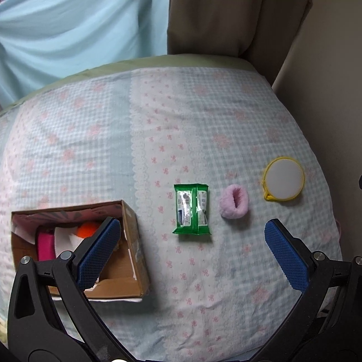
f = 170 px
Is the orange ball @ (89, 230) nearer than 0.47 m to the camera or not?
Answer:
Yes.
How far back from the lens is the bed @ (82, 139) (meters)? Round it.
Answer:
0.43 m.
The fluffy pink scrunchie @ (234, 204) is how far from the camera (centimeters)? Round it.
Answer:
33 cm.
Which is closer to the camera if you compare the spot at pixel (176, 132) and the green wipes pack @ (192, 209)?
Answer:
The green wipes pack @ (192, 209).
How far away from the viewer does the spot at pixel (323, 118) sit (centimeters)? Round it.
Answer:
47 cm.
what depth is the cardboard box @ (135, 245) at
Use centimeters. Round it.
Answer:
28 cm.
